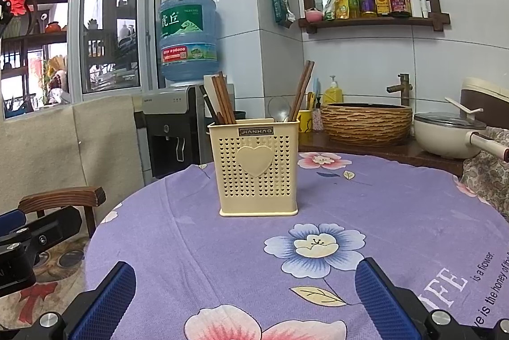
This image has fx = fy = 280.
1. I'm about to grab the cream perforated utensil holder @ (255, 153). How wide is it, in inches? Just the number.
5.0
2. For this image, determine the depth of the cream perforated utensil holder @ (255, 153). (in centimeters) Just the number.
42.3
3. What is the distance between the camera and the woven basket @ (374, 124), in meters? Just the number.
0.865
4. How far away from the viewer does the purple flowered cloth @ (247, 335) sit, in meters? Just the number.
0.220
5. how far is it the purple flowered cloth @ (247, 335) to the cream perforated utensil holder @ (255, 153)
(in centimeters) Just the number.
27.3
